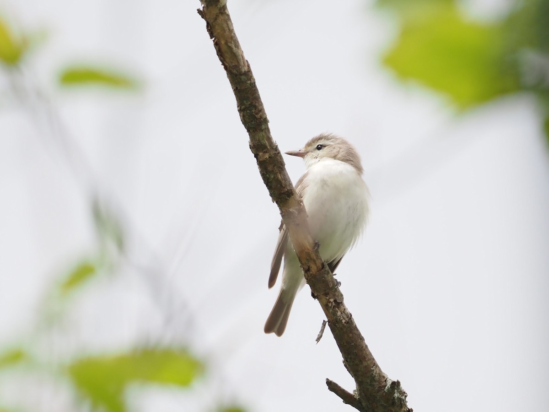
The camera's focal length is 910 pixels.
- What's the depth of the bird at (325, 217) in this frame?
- about 0.464 m
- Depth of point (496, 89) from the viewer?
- about 0.214 m
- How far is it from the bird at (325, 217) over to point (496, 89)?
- about 0.253 m
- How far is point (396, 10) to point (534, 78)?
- about 0.038 m
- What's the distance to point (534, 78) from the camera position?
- about 0.210 m
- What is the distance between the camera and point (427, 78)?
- about 0.220 m
